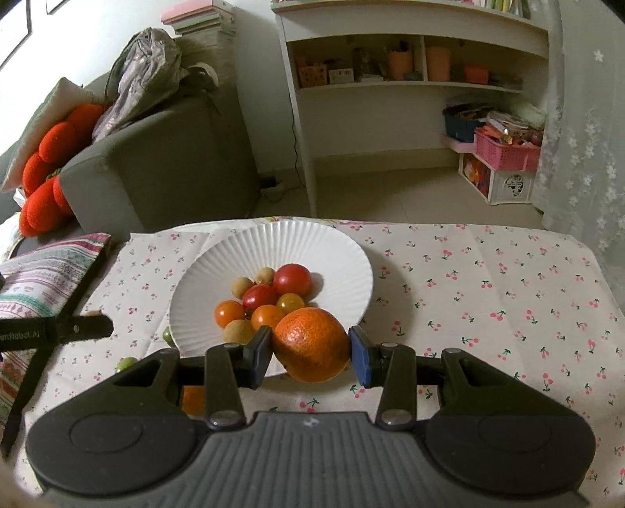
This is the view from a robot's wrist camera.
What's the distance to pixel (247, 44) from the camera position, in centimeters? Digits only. 88.8
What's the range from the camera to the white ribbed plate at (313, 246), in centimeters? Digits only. 33.6
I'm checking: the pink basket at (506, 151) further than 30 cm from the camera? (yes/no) yes
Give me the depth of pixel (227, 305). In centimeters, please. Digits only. 26.9
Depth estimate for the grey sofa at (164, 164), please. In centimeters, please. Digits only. 52.7
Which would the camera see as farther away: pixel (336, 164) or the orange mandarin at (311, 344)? pixel (336, 164)
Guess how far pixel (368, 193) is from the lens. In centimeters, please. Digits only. 115.4
